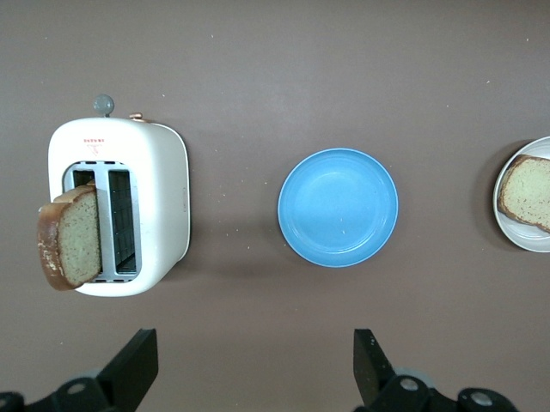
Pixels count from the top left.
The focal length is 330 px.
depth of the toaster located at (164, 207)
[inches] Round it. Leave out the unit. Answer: 17
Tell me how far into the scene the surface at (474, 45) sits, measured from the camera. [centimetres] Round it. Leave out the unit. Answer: 53
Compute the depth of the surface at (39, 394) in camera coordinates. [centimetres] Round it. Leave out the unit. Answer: 62
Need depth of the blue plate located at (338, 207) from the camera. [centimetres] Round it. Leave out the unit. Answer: 56
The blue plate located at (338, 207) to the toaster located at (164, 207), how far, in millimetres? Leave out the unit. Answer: 283
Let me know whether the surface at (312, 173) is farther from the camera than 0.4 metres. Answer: yes
